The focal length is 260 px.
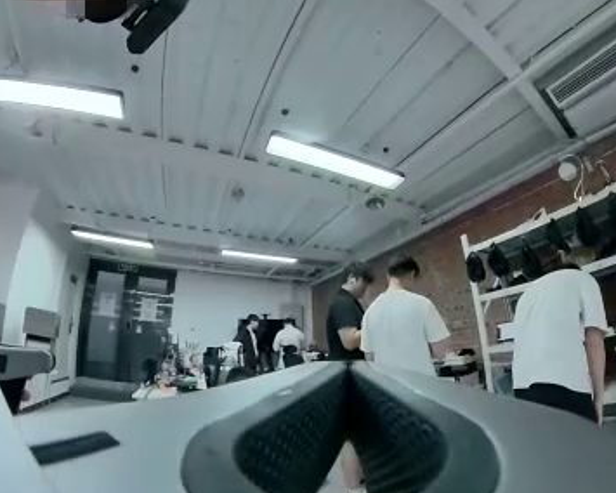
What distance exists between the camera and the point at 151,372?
2.30 meters

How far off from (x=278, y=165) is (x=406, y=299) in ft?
6.15

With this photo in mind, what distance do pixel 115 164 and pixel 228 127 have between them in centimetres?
147.6

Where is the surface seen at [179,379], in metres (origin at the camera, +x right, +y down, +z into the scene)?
(-1.348, 1.356, 2.500)

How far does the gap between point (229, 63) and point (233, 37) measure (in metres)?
0.20

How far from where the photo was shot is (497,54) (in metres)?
1.13

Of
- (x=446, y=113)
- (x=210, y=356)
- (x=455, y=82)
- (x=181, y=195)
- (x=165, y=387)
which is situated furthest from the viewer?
(x=210, y=356)

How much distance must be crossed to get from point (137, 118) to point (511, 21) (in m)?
2.92

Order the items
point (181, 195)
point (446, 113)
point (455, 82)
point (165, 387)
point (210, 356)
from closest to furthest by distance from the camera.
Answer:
point (455, 82) → point (446, 113) → point (165, 387) → point (181, 195) → point (210, 356)

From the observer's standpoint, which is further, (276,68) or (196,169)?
(196,169)

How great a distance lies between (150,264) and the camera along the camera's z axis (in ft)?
16.64

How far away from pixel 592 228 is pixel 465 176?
1697 mm

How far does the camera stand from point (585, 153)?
1443 mm

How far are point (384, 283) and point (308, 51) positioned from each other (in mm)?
3273

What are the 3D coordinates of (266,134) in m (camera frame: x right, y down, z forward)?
(-0.387, -0.980, 2.219)

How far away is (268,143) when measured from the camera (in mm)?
1782

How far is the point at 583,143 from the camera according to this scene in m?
1.40

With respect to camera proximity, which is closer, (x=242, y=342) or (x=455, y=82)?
(x=455, y=82)

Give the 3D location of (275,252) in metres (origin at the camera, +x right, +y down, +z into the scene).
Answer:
(-0.560, 0.104, 4.474)

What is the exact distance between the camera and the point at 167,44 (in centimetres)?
138.4

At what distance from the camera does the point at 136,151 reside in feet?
6.98

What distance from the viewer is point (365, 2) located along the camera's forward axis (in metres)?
1.13

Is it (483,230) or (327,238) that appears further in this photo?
(327,238)
